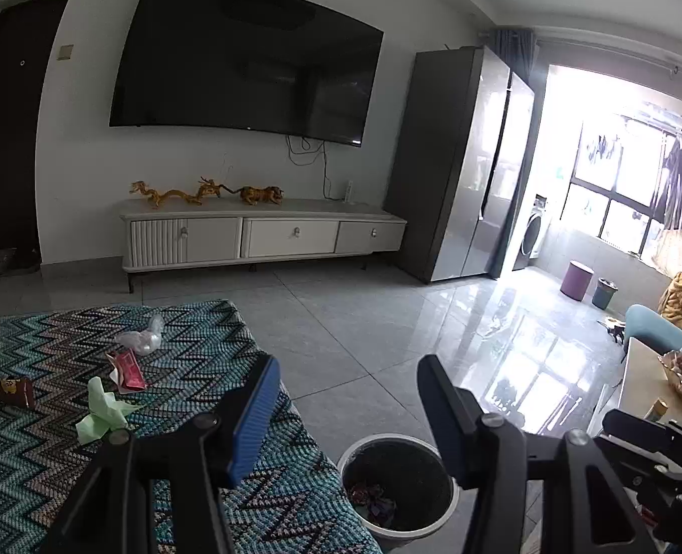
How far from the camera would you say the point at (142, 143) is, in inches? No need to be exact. 49 inches.
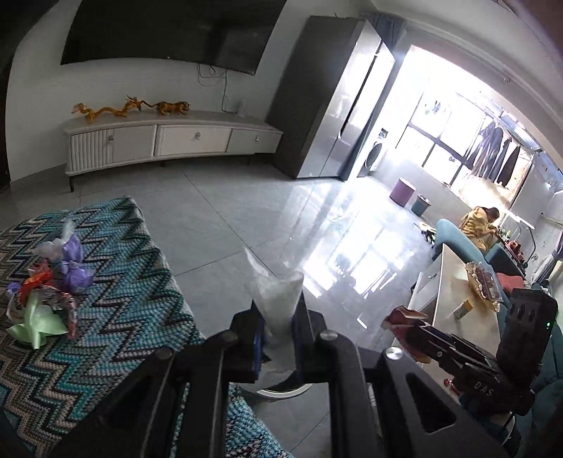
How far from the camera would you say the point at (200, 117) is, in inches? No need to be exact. 52 inches.
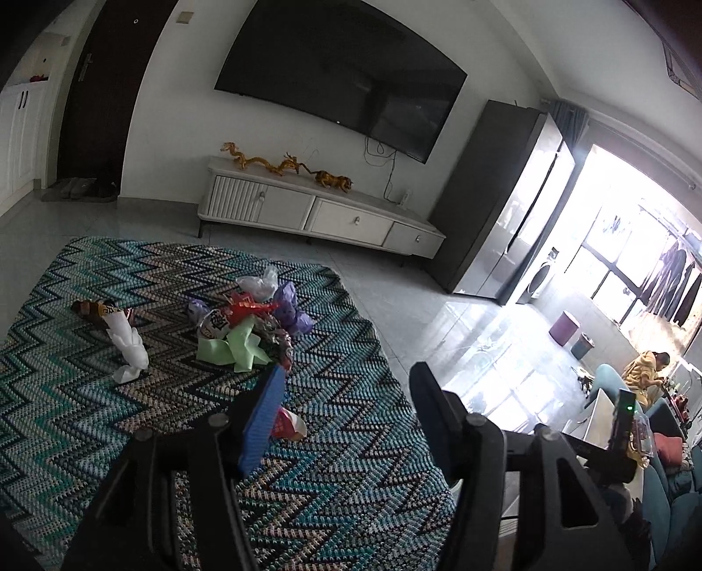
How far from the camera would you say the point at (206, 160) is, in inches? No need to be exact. 51 inches.
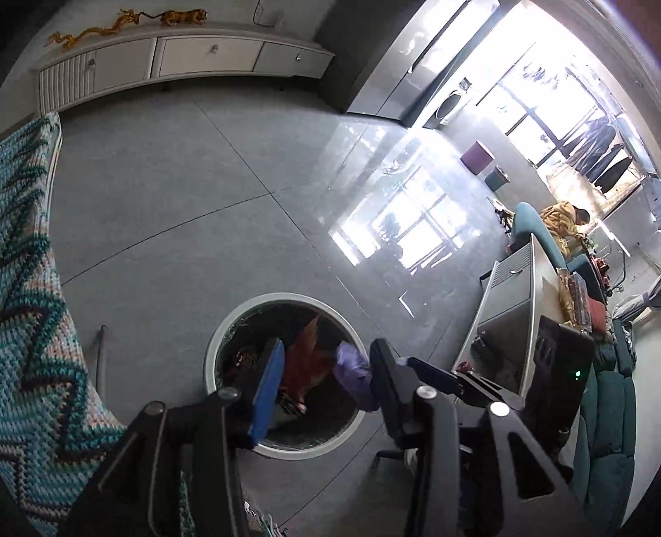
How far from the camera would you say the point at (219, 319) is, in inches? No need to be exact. 22 inches.
